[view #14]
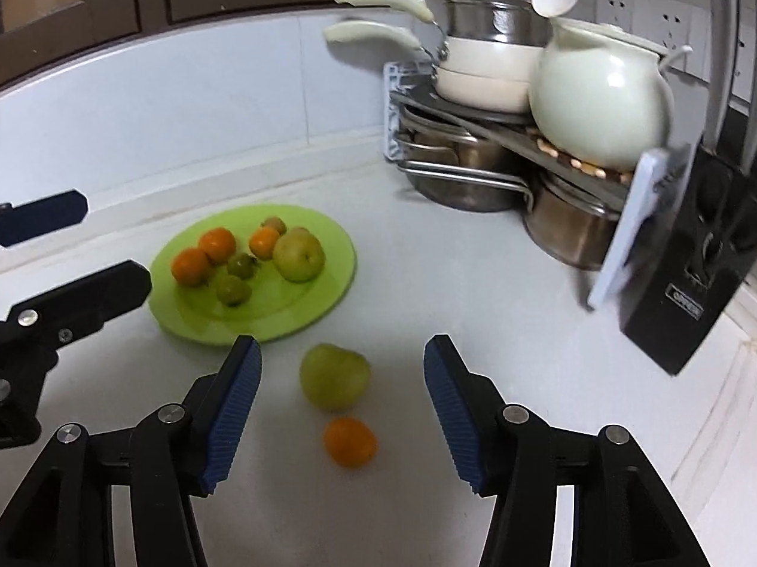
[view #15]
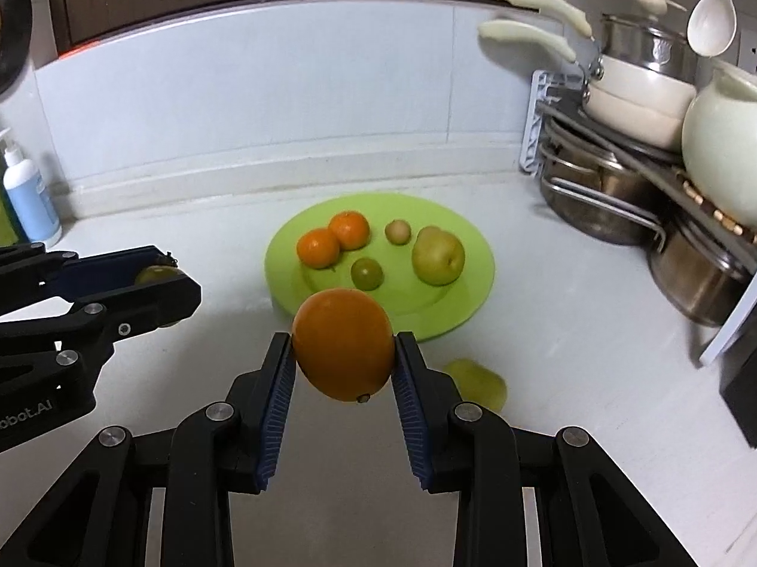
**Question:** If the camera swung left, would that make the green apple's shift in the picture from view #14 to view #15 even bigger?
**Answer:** yes

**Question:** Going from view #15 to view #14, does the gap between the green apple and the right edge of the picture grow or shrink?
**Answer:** grow

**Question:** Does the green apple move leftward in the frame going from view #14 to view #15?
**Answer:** no

